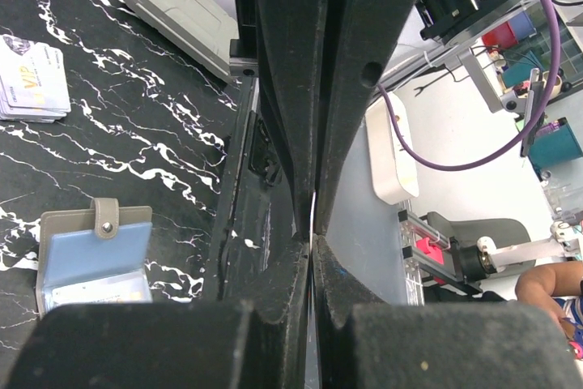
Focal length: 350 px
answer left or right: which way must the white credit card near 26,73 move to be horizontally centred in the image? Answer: right
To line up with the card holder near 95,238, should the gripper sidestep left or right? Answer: left
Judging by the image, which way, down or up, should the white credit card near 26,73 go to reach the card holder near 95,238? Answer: down
